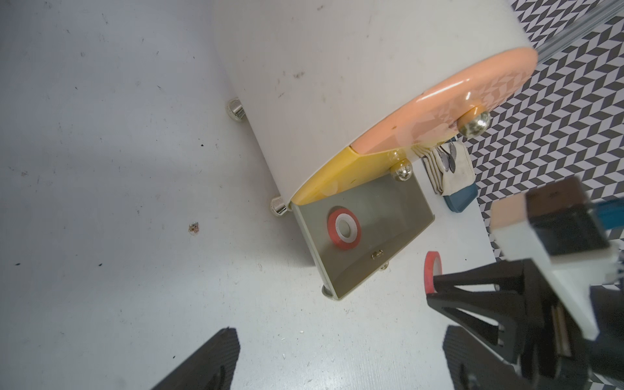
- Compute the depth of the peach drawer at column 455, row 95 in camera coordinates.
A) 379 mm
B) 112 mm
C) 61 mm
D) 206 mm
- B)
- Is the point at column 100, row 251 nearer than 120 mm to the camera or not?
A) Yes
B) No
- B)
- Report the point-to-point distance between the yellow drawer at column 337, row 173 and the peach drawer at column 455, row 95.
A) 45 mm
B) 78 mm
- B)
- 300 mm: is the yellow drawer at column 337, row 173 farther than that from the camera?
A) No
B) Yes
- A)
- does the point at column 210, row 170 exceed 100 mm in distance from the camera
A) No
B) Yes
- B)
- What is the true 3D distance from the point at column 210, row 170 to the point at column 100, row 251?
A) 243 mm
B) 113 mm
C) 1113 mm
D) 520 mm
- B)
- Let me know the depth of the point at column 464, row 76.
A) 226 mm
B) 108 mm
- B)
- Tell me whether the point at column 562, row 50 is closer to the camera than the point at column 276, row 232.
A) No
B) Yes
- A)
